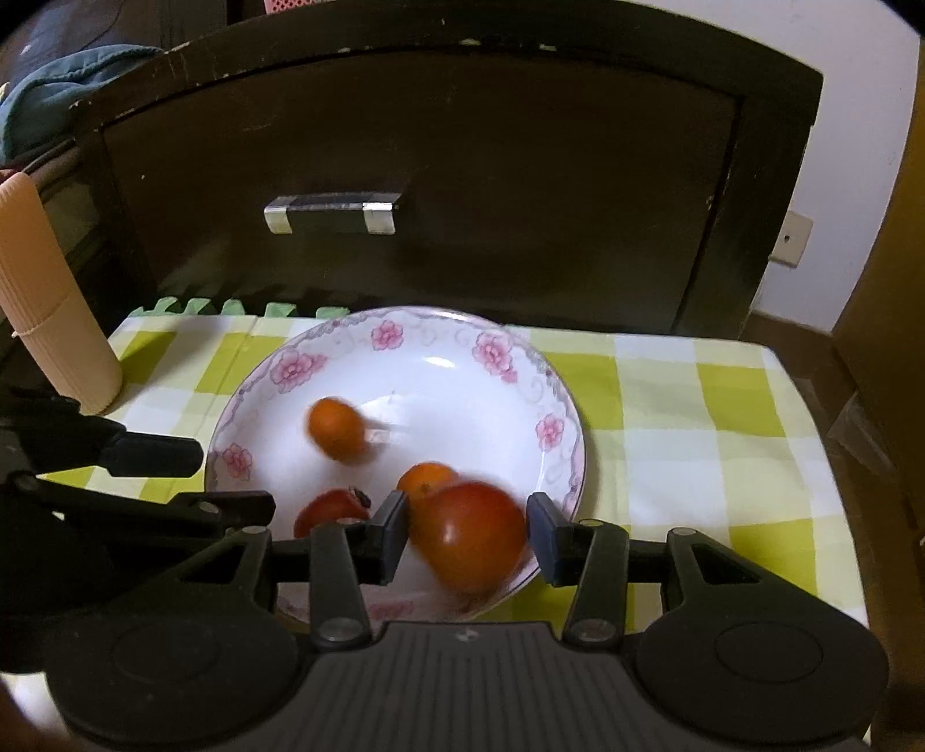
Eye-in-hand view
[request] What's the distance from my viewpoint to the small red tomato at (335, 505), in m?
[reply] 0.157 meters
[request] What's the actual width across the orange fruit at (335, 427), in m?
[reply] 0.035 meters
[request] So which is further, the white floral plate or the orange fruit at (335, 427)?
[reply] The white floral plate
